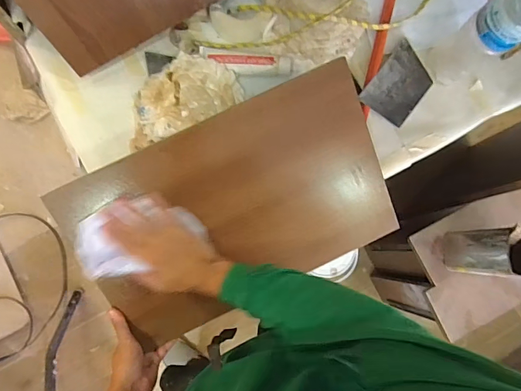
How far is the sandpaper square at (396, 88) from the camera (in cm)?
70.3
